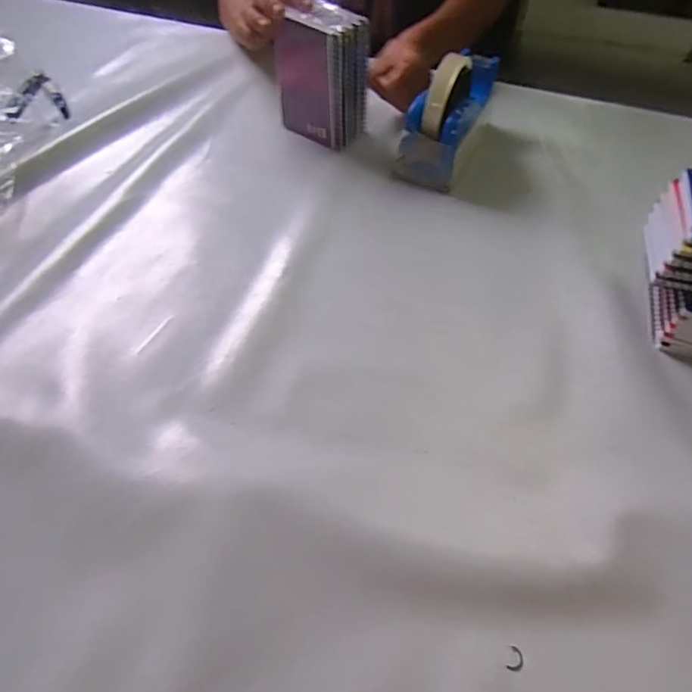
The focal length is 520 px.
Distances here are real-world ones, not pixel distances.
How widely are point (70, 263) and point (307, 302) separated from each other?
234 mm

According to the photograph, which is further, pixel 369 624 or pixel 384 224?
pixel 384 224

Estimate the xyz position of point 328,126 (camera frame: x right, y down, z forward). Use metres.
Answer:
(-0.021, -0.254, 0.603)

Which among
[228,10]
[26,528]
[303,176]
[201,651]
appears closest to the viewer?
[201,651]

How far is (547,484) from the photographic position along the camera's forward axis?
1.247 ft

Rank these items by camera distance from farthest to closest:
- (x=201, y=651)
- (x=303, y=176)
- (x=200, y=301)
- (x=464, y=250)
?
(x=303, y=176), (x=464, y=250), (x=200, y=301), (x=201, y=651)

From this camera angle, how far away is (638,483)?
37.3cm

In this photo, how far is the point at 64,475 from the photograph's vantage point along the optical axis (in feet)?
1.21

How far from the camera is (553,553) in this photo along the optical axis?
34.9 centimetres

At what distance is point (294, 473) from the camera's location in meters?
0.38

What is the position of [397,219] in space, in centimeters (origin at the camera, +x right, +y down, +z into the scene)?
(5.6, -13.7, 56.3)

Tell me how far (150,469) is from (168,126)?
0.46m

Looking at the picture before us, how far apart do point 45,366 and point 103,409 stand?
2.73 inches

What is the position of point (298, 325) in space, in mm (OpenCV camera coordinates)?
(-43, -18, 471)

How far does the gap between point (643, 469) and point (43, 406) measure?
453 millimetres

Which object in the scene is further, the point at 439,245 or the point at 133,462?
the point at 439,245

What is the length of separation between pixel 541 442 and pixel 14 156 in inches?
23.45

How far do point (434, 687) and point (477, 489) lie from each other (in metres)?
0.13

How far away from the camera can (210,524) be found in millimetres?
354

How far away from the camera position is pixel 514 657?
0.32 metres

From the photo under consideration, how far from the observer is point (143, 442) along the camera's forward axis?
0.39m

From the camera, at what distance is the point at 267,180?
1.943 ft

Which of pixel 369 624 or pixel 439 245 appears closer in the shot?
pixel 369 624
